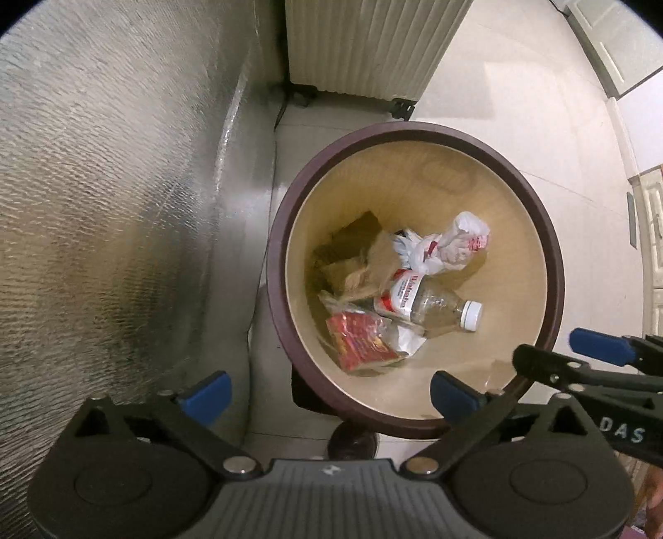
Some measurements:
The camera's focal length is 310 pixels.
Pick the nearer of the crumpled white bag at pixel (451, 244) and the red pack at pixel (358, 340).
the crumpled white bag
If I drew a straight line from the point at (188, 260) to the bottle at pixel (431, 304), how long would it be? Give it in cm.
27cm
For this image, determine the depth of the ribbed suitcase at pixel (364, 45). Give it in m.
0.48m
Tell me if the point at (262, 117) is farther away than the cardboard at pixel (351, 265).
yes
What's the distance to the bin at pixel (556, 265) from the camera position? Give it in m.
0.22m
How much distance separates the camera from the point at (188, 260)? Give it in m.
0.30m
